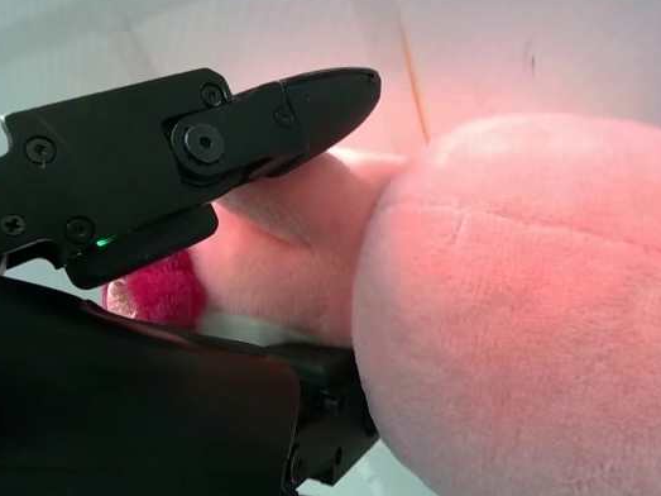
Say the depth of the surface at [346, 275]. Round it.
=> approximately 11 cm
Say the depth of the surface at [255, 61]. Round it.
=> approximately 16 cm
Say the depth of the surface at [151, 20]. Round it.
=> approximately 16 cm
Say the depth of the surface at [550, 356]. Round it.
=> approximately 8 cm
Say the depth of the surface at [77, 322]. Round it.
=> approximately 6 cm
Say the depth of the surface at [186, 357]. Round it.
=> approximately 7 cm
